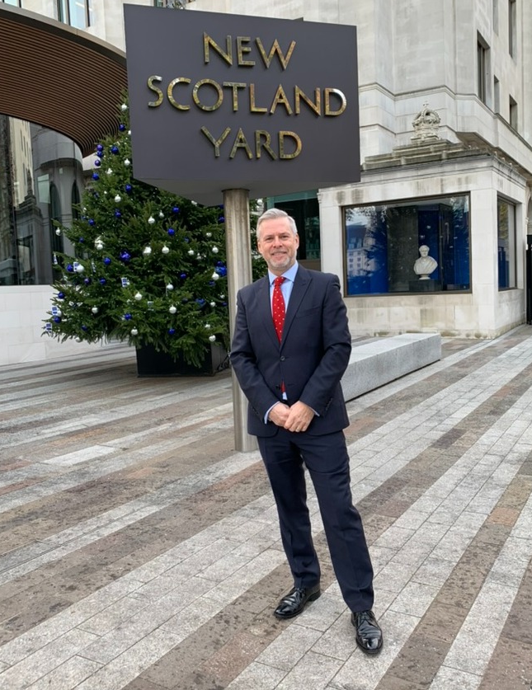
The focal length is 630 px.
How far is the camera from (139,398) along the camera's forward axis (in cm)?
997

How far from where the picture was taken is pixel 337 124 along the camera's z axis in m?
6.24

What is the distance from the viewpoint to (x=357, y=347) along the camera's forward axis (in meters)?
11.3

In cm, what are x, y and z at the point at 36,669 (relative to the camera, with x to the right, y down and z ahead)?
(-105, 149, 292)

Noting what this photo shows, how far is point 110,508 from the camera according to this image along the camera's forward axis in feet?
16.4

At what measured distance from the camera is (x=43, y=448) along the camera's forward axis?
700 cm

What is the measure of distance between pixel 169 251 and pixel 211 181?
480 centimetres

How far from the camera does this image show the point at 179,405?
9263mm

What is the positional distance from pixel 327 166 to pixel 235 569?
13.4 feet

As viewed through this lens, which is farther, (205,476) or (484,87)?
(484,87)

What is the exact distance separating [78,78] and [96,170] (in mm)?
2521

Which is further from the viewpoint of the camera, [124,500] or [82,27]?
[82,27]

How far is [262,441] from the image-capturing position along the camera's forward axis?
3226mm

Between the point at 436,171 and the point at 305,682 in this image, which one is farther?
the point at 436,171

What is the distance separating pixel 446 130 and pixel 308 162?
1698 cm

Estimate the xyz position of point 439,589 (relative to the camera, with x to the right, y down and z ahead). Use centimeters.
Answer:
(97, 138, 354)

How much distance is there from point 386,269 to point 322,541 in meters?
14.5

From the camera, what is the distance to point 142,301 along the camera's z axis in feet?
34.6

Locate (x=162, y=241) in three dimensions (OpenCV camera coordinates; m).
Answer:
(-1.79, -1.78, 10.80)

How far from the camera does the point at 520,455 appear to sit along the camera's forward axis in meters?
6.11

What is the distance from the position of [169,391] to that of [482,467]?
19.6 ft

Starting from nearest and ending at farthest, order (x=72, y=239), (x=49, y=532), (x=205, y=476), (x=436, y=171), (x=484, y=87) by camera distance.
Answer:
(x=49, y=532), (x=205, y=476), (x=72, y=239), (x=436, y=171), (x=484, y=87)

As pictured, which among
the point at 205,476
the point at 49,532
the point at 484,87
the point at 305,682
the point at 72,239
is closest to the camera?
the point at 305,682
